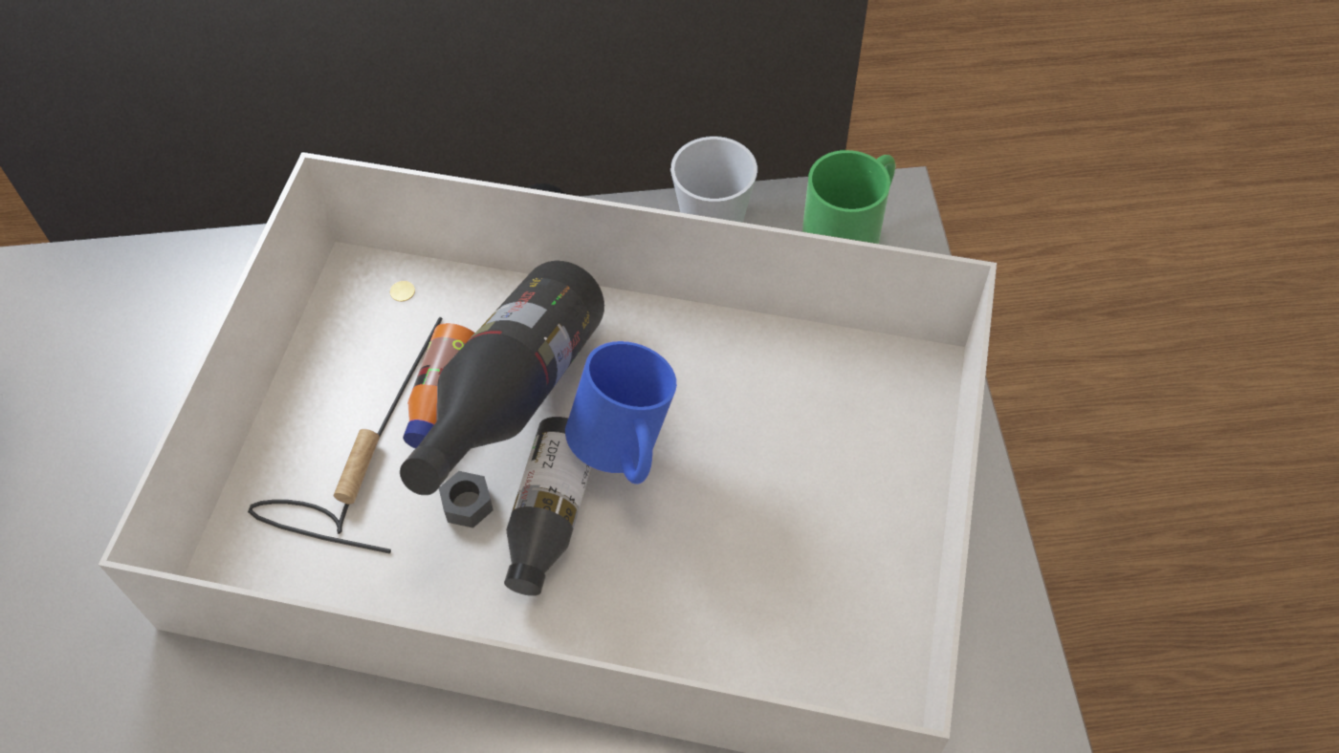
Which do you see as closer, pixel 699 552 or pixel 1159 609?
pixel 699 552

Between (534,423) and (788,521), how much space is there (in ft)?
0.77

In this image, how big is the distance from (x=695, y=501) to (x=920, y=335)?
25.8 centimetres

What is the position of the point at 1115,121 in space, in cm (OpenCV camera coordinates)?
(75.3, -43.0, 218.7)

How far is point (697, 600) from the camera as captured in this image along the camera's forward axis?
102.4 centimetres

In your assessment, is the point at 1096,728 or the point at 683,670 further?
the point at 1096,728

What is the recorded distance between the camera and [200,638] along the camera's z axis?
1014 mm

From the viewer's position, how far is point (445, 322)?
3.849 feet

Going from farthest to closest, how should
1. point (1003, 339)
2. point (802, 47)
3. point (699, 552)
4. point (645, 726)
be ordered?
point (1003, 339) > point (802, 47) > point (699, 552) > point (645, 726)

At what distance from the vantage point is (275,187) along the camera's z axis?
165.8 centimetres

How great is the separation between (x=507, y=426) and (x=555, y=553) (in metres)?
0.12

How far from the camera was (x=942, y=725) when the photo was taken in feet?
2.81

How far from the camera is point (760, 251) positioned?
3.616 ft

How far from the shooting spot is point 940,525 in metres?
1.06

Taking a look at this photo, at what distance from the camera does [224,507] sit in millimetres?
1073

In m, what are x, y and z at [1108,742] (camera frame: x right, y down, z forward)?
(0.547, 0.456, 1.615)

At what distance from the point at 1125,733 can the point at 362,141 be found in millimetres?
1203
